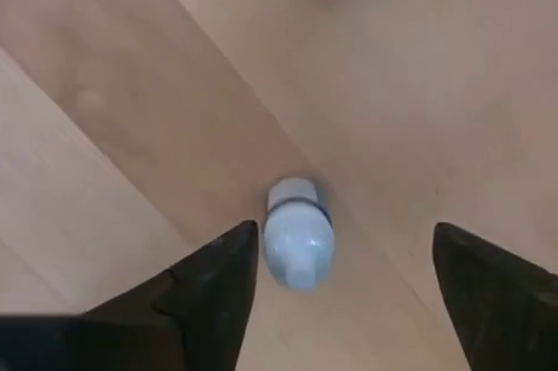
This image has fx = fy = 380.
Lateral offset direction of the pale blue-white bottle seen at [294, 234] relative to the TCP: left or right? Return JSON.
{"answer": "left"}
